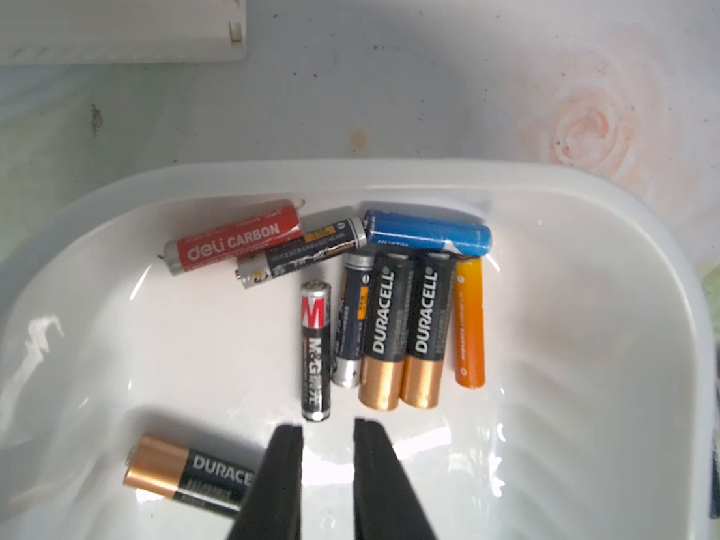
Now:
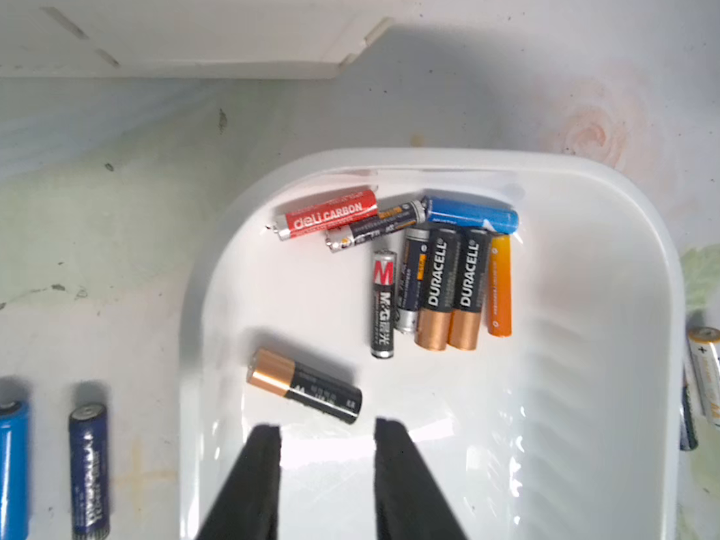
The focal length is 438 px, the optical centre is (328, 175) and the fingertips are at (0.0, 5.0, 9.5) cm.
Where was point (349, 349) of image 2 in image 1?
[271, 410]
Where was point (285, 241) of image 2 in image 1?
[179, 276]
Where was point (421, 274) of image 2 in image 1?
[363, 313]
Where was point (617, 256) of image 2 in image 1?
[620, 291]
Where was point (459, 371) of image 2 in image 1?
[415, 435]
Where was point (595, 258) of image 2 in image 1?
[591, 294]
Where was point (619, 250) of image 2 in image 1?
[623, 284]
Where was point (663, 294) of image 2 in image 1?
[683, 343]
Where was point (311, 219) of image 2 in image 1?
[211, 247]
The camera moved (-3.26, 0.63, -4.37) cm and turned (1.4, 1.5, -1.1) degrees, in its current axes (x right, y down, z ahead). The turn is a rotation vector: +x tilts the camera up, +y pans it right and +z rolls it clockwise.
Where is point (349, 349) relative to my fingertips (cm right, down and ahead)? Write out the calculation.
Match in image 1: (271, 410)
Lens distortion: small
With the camera's turn undone = (271, 410) rotated by (-1.4, -1.5, 1.1) degrees = (254, 424)
Disparity in x = 254 - 349 = -95 px
Pixels from centre = 254 - 328 = -74 px
Depth = (focal length * move right - pixels from centre * move ahead) / disparity = (438 * (-3.26) - (-74) * (-4.37)) / (-95) = (-1427.88 - 323.38) / (-95) = -1751.26 / (-95) = 18.4 cm
Right of the camera: about 0.9 cm
Down from the camera: about 6.8 cm
Offset = (right, down, depth) - fingertips = (0.9, 6.8, 18.4) - (0.0, 5.0, 9.5) = (0.9, 1.8, 8.9) cm
Between the fingers? no
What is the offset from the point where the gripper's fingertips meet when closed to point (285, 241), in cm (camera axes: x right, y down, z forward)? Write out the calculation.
Match in image 1: (179, 276)
Lens distortion: small
With the camera's turn undone = (179, 276) rotated by (-1.4, -1.5, 1.1) degrees = (163, 285)
Disparity in x = 163 - 285 = -122 px
Pixels from centre = 163 - 328 = -165 px
Depth = (focal length * move right - pixels from centre * move ahead) / disparity = (438 * (-3.26) - (-165) * (-4.37)) / (-122) = (-1427.88 - 721.05) / (-122) = -2148.93 / (-122) = 17.6 cm
Right of the camera: about -1.7 cm
Down from the camera: about 2.5 cm
Offset = (right, down, depth) - fingertips = (-1.7, 2.5, 17.6) - (0.0, 5.0, 9.5) = (-1.7, -2.5, 8.1) cm
Between the fingers? no
